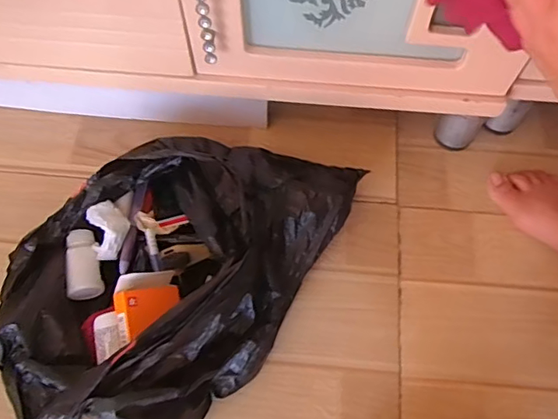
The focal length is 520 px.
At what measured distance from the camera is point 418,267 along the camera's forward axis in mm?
577

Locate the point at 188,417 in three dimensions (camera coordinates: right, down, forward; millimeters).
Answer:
(-82, 188, 471)

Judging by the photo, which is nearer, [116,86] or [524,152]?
[116,86]

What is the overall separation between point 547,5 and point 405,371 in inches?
14.15

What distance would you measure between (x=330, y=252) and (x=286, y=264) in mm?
69

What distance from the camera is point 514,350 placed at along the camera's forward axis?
54.6cm

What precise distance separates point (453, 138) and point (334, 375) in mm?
305

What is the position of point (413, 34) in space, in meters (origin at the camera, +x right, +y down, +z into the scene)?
(0.124, -0.161, 0.478)

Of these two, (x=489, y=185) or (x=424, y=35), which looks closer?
(x=424, y=35)

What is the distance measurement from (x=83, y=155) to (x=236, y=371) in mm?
321

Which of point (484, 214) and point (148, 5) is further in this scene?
point (484, 214)

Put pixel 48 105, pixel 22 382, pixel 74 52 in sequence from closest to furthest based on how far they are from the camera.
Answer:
1. pixel 22 382
2. pixel 74 52
3. pixel 48 105

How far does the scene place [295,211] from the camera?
0.540 metres

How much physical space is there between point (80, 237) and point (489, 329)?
1.460 ft

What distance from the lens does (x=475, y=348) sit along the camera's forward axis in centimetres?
54.7

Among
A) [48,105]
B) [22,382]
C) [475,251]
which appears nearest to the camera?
[22,382]

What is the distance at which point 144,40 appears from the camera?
1.672ft

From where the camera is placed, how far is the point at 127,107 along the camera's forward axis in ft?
2.107

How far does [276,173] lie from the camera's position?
546mm

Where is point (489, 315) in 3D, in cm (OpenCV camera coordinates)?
(22.7, 11.4, 56.1)

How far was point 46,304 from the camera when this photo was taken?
49.0cm

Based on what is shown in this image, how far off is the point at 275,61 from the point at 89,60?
0.194 metres

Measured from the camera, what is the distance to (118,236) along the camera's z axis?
527 millimetres
